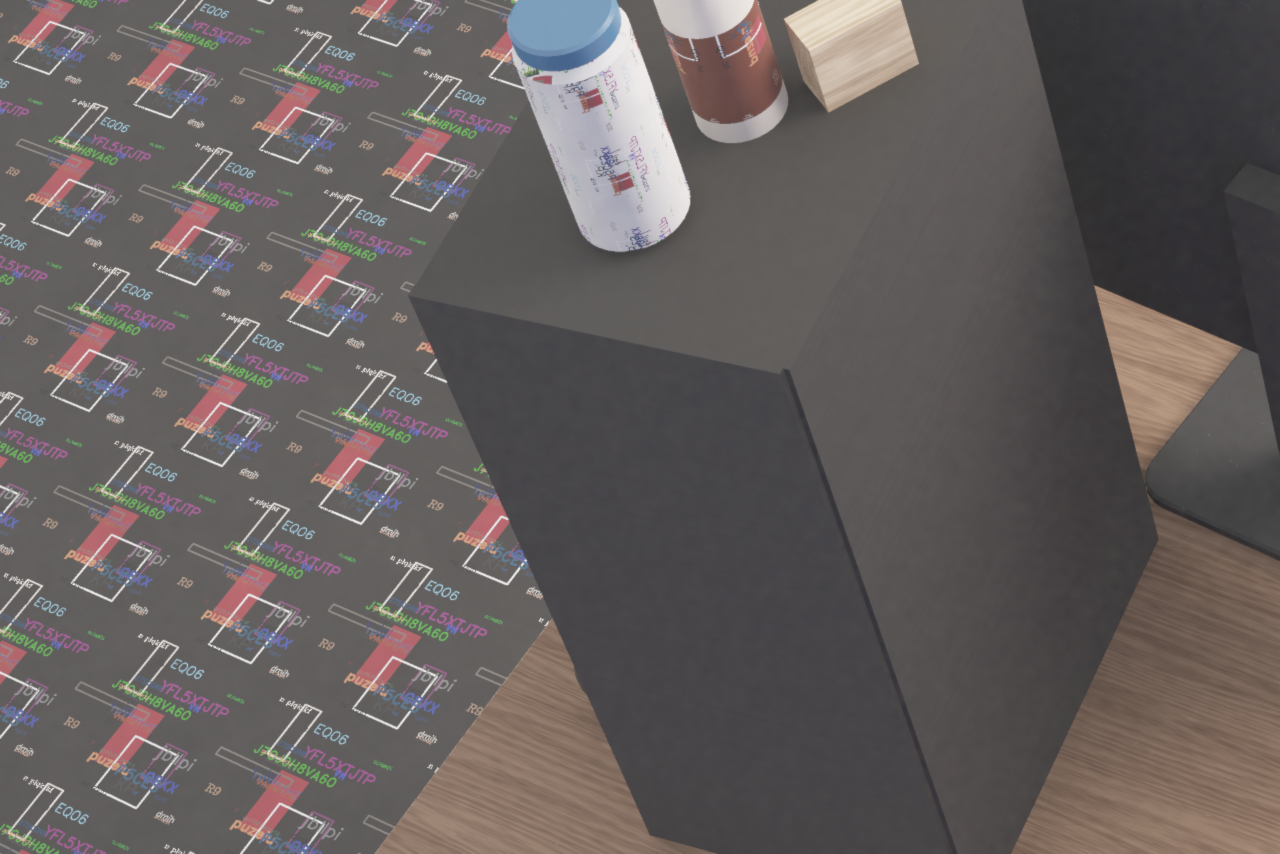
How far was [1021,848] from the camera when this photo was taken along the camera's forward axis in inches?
97.50

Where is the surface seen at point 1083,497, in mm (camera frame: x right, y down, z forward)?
(268, 43, 2466)

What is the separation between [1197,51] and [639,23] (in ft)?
1.106

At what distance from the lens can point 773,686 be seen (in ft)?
7.634

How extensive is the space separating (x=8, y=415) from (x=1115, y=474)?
5.181 feet

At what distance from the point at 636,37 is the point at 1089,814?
577 millimetres

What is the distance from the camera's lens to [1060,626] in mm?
2474

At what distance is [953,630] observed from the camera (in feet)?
7.627

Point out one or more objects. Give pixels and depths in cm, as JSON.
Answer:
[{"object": "block", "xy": [850, 46], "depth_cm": 214.8}]

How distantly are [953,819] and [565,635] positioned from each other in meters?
0.251

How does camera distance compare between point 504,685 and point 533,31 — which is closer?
point 533,31

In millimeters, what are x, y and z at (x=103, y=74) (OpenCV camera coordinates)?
(-537, -353, 4084)

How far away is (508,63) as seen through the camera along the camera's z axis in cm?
394.7

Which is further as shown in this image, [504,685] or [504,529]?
[504,529]

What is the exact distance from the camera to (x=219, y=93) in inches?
158.40

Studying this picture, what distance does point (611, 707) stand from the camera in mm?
2437

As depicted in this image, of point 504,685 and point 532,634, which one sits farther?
point 532,634

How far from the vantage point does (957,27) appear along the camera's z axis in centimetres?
218.8
